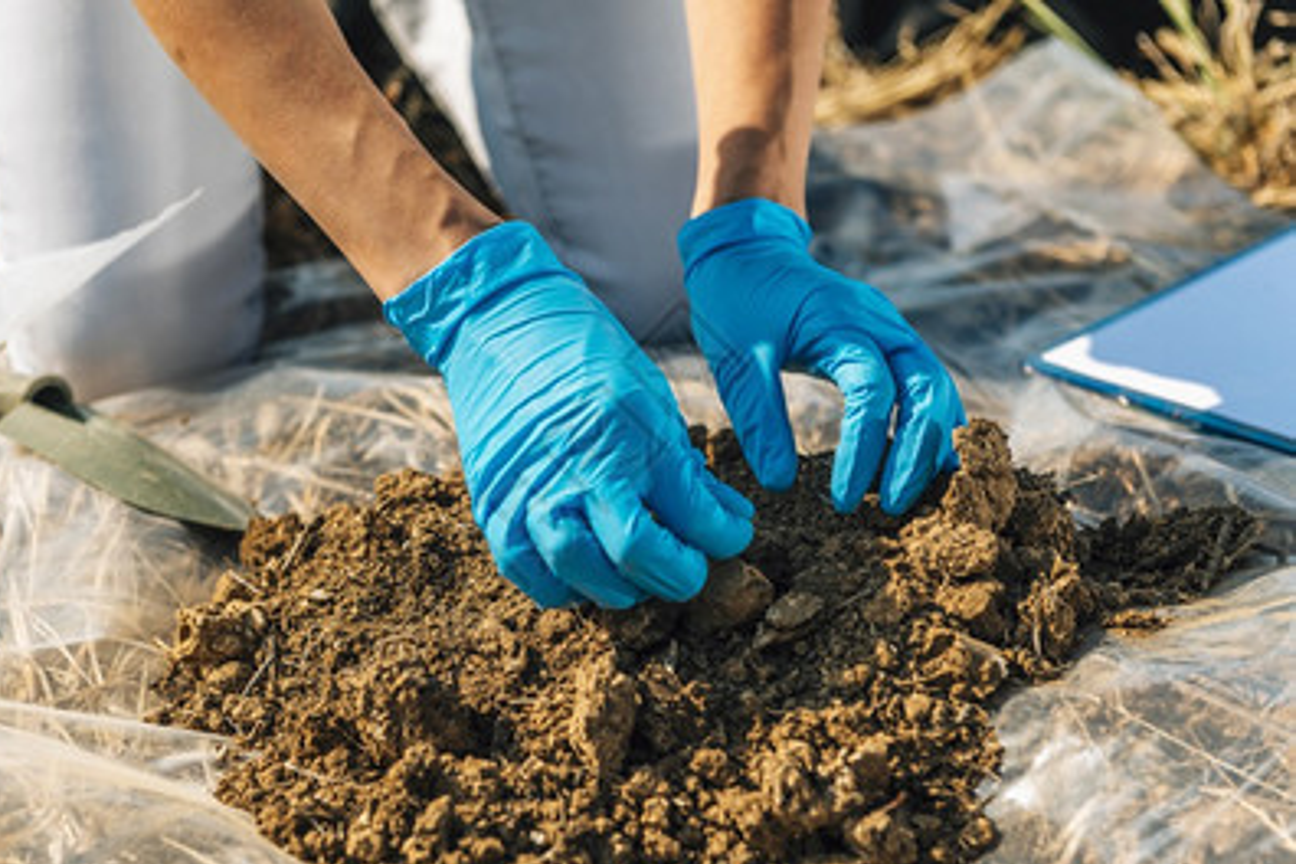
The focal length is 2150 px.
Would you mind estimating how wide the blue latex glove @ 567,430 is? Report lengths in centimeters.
Probably around 9.1 cm.

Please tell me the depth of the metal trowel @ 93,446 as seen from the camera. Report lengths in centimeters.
104.5 cm, roughly.

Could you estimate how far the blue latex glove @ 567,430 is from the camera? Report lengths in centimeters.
87.3 cm, roughly.

